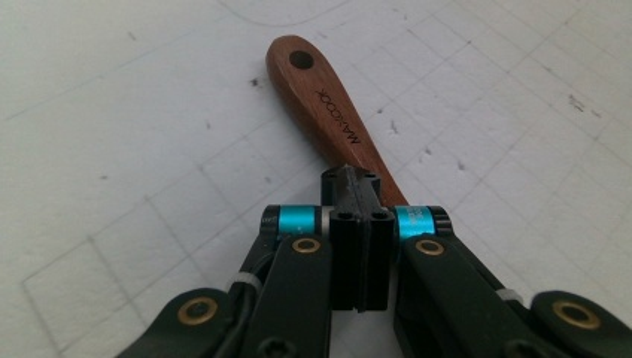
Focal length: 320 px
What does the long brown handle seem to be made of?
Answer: Wood
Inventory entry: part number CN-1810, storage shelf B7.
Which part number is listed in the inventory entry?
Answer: CN-1810
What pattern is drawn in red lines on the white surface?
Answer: The lines on the white surface form a grid, but they are grey rather than red.
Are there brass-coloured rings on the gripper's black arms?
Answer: Yes, there are.
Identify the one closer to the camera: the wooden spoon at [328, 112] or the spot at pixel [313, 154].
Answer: the wooden spoon at [328, 112]
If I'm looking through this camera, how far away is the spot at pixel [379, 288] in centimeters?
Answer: 7.5 centimetres
